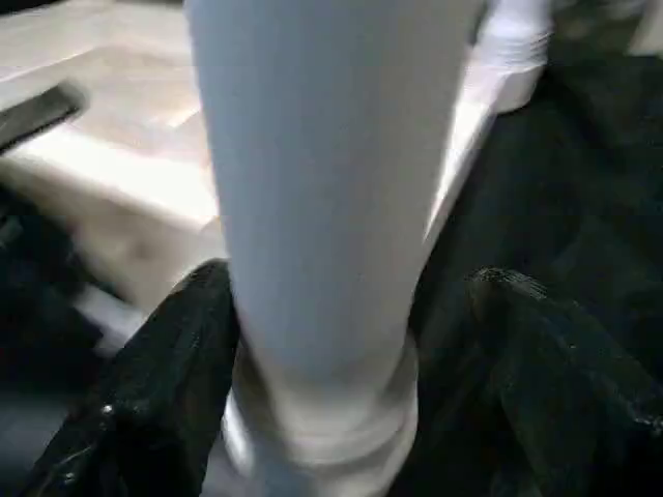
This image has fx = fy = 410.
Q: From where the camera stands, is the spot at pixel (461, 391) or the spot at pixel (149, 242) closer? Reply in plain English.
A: the spot at pixel (461, 391)
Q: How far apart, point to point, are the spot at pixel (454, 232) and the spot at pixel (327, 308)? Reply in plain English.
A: My estimate is 18 cm.
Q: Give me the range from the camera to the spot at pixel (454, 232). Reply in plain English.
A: 24 cm from the camera.
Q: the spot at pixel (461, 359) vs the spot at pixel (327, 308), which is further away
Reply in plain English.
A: The spot at pixel (461, 359) is further away.
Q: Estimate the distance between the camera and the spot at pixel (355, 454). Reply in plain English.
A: 9 cm from the camera.
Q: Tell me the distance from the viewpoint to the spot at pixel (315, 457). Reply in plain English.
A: Around 9 cm.
